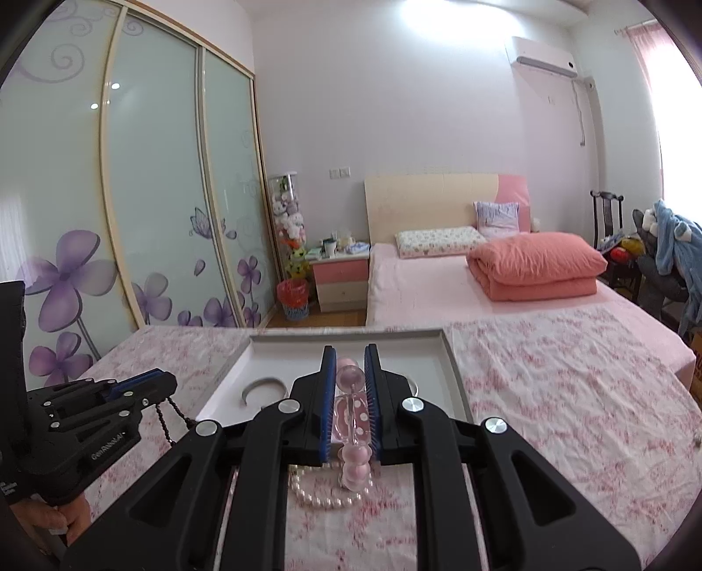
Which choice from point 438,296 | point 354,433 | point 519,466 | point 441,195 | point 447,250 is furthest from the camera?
point 441,195

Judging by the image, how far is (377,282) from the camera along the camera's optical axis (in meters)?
1.53

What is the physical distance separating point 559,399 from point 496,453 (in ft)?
1.03

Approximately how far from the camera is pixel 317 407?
76 mm

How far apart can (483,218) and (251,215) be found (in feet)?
6.14

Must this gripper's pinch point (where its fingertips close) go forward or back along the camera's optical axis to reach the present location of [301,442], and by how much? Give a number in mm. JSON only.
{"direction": "back", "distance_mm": 65}

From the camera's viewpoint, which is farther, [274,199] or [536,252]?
[274,199]

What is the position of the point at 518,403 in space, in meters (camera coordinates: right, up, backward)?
(0.205, -0.145, -0.261)

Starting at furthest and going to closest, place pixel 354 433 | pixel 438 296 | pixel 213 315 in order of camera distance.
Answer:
pixel 213 315 → pixel 438 296 → pixel 354 433

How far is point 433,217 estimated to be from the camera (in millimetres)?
2141

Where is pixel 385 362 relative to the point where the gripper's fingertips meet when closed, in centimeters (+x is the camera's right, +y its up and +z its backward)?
(5.1, -7.7, -25.6)

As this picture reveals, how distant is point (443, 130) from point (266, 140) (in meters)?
1.55

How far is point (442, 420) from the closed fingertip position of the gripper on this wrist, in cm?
6.7

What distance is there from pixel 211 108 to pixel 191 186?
0.62m

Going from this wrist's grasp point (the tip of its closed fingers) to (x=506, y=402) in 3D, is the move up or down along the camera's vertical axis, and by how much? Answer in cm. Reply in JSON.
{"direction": "down", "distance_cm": 10.7}

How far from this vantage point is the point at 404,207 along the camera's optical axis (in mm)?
2150

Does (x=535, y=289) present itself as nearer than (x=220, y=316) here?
Yes

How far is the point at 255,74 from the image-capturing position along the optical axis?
1.86 metres

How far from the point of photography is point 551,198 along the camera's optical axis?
78.55 inches

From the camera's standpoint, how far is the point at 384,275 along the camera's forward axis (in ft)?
5.30

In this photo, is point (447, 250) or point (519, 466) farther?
point (447, 250)

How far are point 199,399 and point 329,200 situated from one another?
2.16m

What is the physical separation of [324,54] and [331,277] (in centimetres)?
205.0

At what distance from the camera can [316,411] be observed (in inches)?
2.94

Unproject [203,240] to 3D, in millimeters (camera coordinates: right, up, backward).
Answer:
(-873, 268, -1425)

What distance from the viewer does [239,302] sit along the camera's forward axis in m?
1.73

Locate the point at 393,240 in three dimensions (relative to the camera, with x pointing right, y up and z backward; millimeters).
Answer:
(361, 373, -2228)
